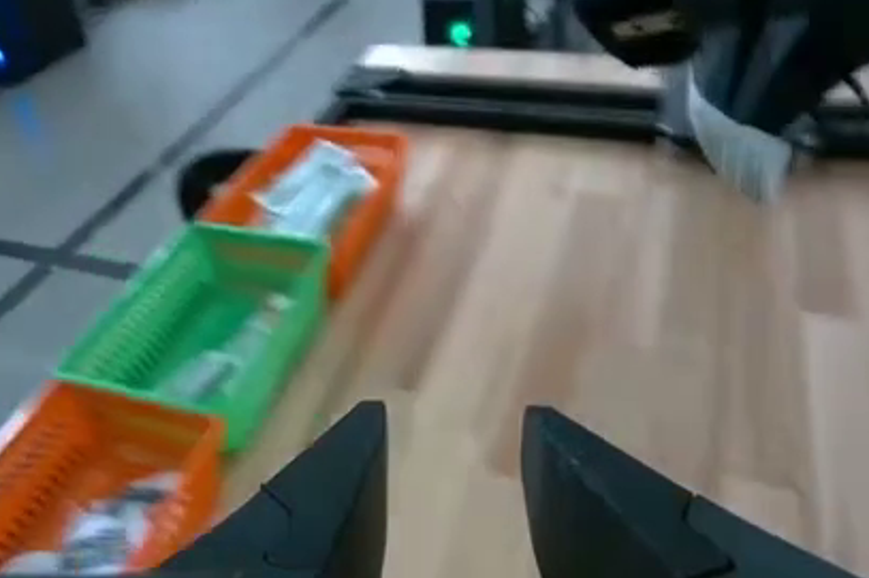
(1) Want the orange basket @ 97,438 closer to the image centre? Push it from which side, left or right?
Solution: left
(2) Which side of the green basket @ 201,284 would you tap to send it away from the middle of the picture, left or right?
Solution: right
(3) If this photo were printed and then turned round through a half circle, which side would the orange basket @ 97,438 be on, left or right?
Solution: right
